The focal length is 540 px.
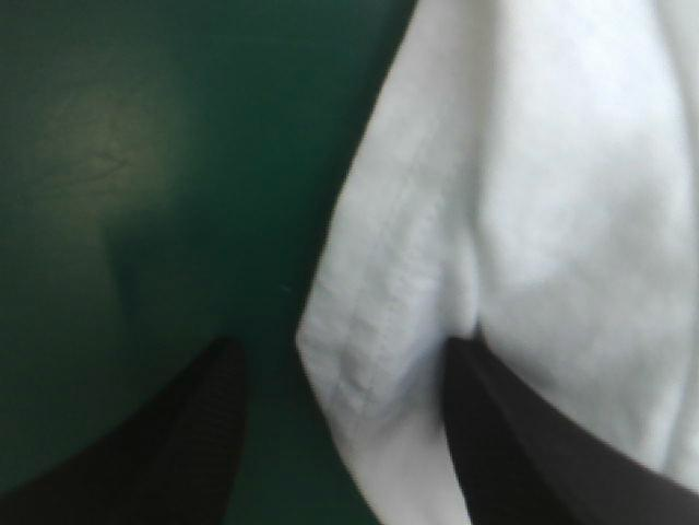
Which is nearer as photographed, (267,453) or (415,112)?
(415,112)

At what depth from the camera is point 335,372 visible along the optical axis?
12.2 centimetres

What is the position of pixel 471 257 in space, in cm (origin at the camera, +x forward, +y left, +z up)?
(11.5, -2.7, -0.5)

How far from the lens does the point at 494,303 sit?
119 mm

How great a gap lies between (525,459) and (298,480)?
0.079 metres

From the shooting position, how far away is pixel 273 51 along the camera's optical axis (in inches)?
3.95

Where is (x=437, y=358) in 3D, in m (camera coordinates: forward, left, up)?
(0.122, -0.021, -0.028)

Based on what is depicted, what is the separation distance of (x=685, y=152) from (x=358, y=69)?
66 mm

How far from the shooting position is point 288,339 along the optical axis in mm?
123

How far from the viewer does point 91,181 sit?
10.9 centimetres

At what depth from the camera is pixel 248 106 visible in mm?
104

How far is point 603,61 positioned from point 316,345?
0.080 m

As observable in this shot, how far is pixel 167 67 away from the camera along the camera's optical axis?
10.1 centimetres

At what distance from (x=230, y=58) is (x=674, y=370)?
0.387 ft

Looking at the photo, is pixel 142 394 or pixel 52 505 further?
pixel 142 394

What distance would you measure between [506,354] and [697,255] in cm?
4.5

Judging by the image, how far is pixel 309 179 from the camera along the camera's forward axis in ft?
0.358

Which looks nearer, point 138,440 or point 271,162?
point 138,440

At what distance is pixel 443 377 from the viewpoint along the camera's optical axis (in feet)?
0.403

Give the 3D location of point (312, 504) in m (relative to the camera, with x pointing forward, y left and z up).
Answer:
(0.140, 0.008, -0.069)

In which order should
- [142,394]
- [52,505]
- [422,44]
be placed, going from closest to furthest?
[52,505]
[422,44]
[142,394]

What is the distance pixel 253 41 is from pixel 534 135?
0.182 ft

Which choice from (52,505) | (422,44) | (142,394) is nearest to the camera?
(52,505)
